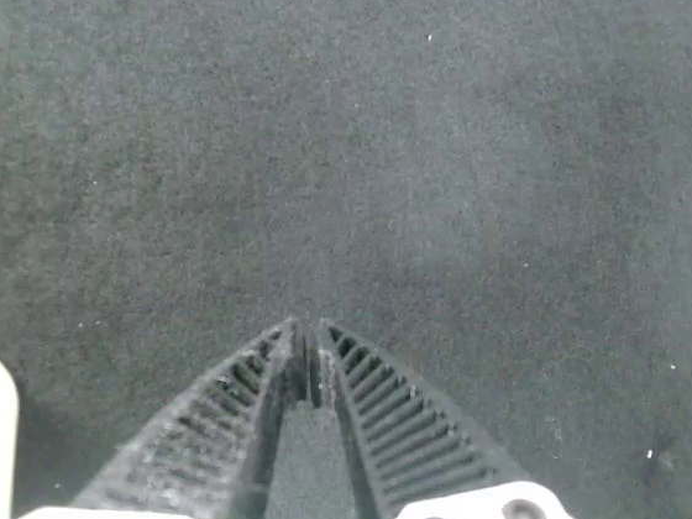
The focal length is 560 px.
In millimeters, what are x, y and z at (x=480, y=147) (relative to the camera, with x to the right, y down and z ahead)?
(48, -40, 200)

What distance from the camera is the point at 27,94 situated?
0.185m

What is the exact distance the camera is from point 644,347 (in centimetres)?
19.6

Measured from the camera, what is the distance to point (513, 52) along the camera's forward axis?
0.210 metres

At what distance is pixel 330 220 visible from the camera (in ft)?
0.615

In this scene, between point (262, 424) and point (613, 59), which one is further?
point (613, 59)

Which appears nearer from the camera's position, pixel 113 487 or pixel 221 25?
pixel 113 487

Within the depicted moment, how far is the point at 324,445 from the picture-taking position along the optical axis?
0.174 m

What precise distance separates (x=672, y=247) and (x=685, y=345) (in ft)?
0.119

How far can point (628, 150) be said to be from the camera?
209 millimetres

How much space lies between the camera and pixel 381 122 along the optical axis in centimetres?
19.7

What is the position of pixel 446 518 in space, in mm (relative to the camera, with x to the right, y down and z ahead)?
(14, 36, 77)

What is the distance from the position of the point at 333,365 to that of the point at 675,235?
0.157 metres

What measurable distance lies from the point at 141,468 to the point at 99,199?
4.50 inches

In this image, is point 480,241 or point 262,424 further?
point 480,241

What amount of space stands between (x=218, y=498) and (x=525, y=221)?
15.0 centimetres

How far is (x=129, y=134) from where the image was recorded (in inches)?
7.31

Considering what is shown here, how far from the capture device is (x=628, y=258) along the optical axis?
0.201 m

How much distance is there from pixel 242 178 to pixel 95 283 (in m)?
0.056

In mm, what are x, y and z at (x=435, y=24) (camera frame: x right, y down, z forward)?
(33, -87, 208)

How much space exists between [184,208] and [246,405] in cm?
9.3
